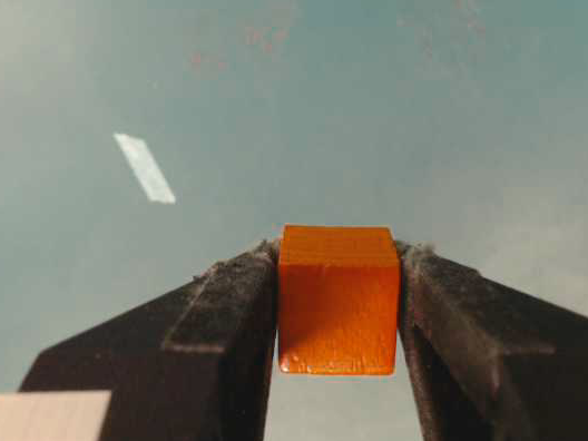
Operator: Depth to the orange block, please. Round it.
Robot: 13 cm, roughly.
Operator: point (520,238) further from lens than point (366,359)
(Y/N)
Robot: Y.
Operator: Not the pixel distance, the real one: how far is point (135,265) from point (401,422)? Round it.
Robot: Estimated: 15 cm.
